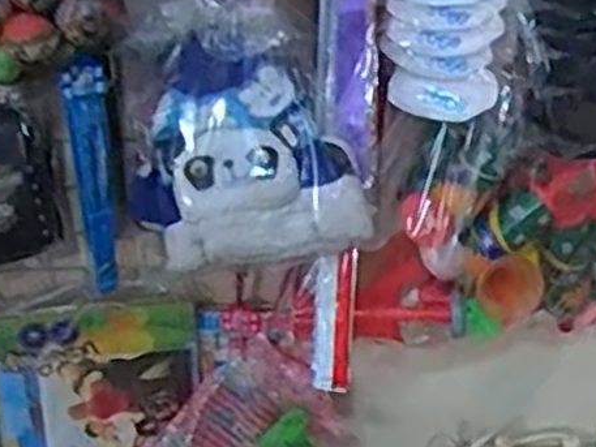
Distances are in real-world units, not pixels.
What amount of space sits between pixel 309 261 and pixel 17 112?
0.345 m

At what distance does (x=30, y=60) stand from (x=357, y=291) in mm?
421

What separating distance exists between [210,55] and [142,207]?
20.3 cm

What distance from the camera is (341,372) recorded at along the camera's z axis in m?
0.978

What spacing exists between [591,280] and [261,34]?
48.4cm

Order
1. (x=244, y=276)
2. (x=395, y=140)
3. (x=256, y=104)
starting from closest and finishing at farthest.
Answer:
1. (x=256, y=104)
2. (x=395, y=140)
3. (x=244, y=276)

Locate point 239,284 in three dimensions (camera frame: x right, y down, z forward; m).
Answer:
(-0.073, 0.076, 1.138)

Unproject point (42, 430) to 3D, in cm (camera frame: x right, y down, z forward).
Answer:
(-32.6, 26.5, 117.7)

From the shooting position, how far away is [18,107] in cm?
97.3

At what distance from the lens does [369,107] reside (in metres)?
0.955

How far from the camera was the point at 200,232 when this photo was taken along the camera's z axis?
923mm

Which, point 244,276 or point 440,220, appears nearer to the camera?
point 440,220

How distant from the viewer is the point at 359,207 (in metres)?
0.920

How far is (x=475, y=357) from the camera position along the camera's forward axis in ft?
4.031

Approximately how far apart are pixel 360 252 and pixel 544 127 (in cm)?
23.2

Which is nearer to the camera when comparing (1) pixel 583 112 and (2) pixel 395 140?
(1) pixel 583 112

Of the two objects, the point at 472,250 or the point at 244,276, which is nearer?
the point at 472,250

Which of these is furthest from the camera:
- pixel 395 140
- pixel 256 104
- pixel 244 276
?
pixel 244 276

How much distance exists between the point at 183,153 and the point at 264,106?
94 mm

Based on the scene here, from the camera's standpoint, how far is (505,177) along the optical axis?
94.8cm

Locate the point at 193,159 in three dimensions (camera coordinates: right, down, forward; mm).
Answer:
(-103, -63, 908)

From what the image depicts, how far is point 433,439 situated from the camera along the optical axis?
4.186 feet

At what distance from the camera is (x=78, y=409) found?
1172 mm
